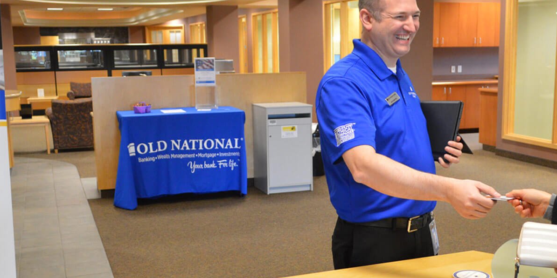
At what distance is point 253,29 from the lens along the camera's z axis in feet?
55.3

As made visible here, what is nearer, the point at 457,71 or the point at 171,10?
the point at 457,71

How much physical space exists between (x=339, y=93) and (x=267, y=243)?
3210 mm

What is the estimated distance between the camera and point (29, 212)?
601cm

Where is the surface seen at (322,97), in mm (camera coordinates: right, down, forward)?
(147, -139, 1895)

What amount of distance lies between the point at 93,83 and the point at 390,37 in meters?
5.01

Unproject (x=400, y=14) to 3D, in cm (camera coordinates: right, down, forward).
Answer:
(41, -41, 185)

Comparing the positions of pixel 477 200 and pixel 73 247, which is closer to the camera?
pixel 477 200

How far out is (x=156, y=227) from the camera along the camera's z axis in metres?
5.40

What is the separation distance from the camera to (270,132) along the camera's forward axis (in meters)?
6.28

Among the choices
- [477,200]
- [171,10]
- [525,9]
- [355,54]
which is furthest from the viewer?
[171,10]

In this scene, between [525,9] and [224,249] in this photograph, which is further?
[525,9]

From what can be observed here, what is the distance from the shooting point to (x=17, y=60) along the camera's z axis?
35.7ft

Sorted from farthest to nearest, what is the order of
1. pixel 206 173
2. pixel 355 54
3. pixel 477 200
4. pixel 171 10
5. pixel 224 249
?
pixel 171 10 → pixel 206 173 → pixel 224 249 → pixel 355 54 → pixel 477 200

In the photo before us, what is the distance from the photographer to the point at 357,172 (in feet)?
5.63

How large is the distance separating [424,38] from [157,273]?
5704mm

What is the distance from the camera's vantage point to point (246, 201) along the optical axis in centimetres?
623

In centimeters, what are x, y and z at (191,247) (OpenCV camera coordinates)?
(-72, 90, 481)

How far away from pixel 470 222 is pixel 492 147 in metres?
3.71

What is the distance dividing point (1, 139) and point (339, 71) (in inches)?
82.8

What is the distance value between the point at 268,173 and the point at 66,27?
72.8 ft

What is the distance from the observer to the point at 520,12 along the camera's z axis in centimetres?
784

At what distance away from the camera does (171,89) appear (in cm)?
659
